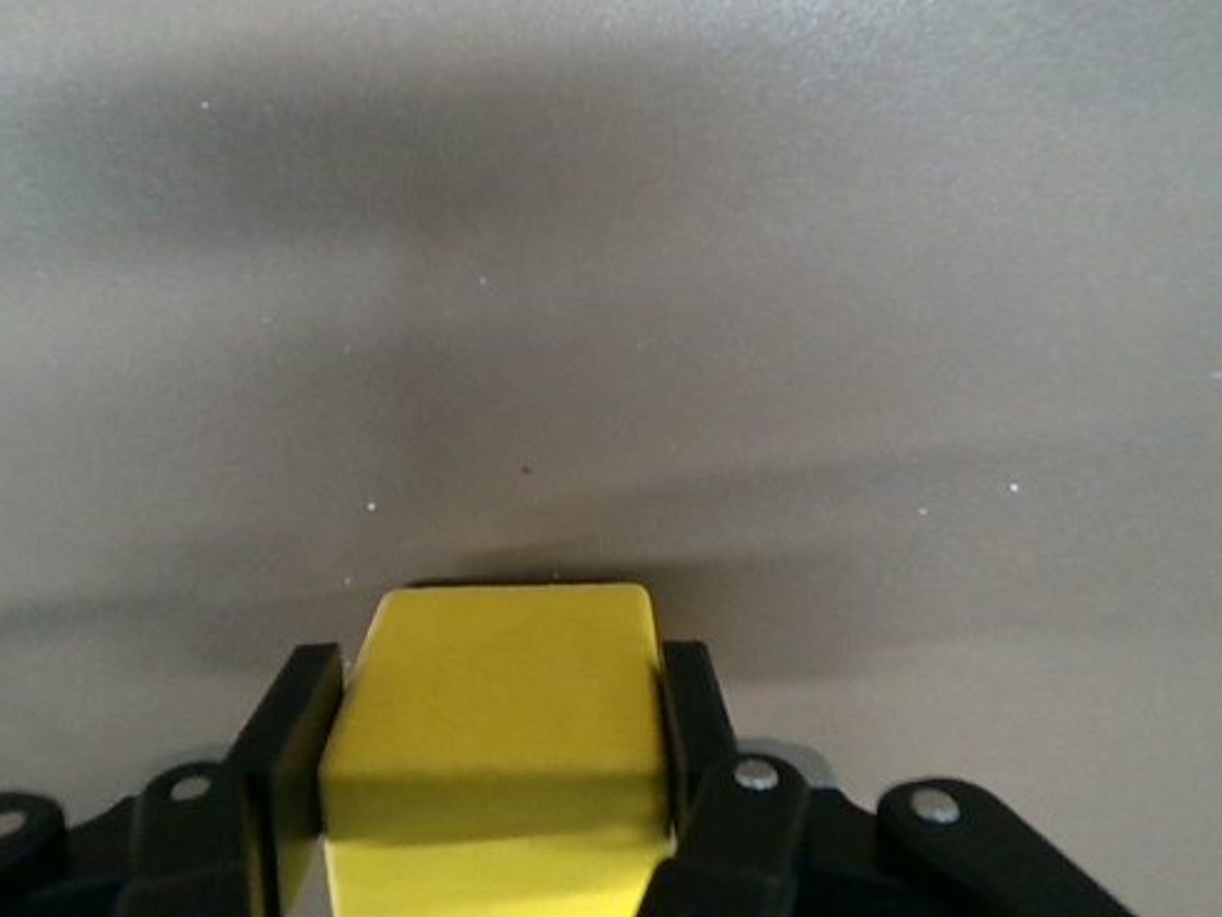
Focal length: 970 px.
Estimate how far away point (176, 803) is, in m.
0.11
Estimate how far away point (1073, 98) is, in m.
0.15
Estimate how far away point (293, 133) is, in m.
0.16
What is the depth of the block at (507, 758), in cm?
13.0
